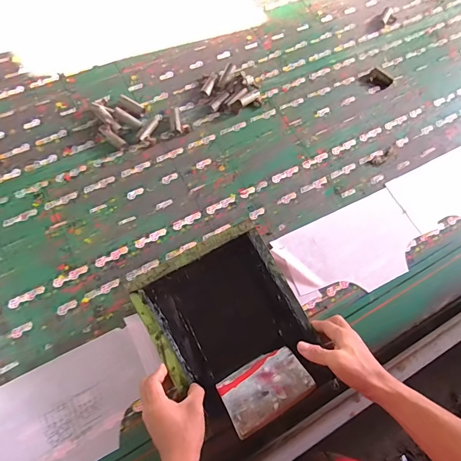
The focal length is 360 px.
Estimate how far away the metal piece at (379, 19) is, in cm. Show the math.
Edge pixels: (365, 31), (395, 15)
True span ≈ 8.9 cm
Span in the image = √((395 − 365)² + (31 − 15)²) = 34 px
Distance = focal length × true span ÷ span in the image = 360 × 8.9 ÷ 34 = 94.2 cm
